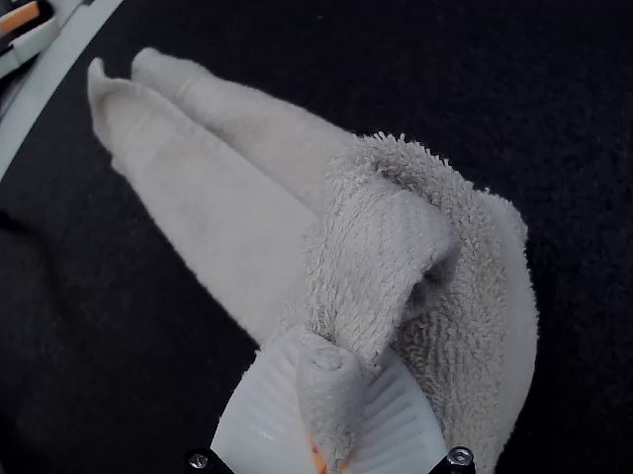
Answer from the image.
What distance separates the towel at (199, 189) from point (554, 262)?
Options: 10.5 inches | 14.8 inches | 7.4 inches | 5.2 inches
7.4 inches
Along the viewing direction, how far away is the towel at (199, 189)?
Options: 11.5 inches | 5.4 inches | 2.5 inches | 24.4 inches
11.5 inches
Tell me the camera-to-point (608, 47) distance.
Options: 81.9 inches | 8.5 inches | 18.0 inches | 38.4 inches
8.5 inches
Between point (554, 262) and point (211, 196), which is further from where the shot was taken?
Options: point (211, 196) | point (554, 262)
point (211, 196)
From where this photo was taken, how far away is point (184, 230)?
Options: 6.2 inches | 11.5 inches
11.5 inches
